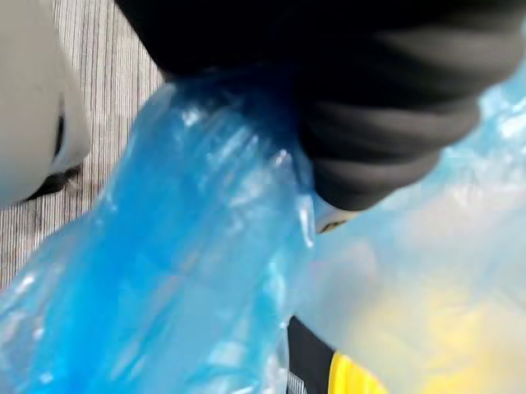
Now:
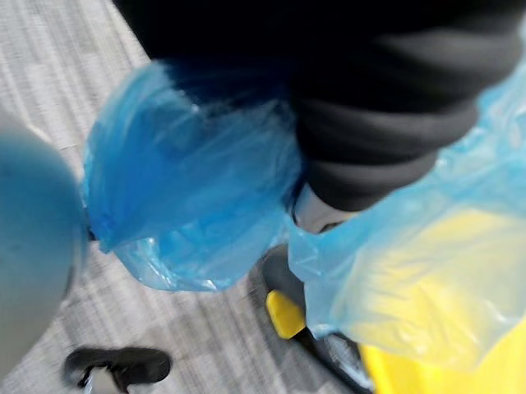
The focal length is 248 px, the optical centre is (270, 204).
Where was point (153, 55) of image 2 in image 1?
on the gripper
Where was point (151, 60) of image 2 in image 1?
on the gripper
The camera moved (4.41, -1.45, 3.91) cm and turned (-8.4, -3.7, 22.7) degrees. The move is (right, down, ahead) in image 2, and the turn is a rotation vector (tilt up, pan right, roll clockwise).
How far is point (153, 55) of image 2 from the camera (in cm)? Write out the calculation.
Match in image 1: it moves with the camera, so can't triangulate
Estimated depth ≈ 6.8 cm
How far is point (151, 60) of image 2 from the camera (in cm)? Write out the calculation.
Match in image 1: it moves with the camera, so can't triangulate
Estimated depth ≈ 7.0 cm
